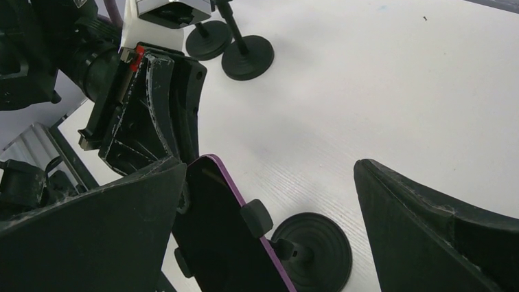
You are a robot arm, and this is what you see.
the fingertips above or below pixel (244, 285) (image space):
above
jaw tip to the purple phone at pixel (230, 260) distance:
12 cm
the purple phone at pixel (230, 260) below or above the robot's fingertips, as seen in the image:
below
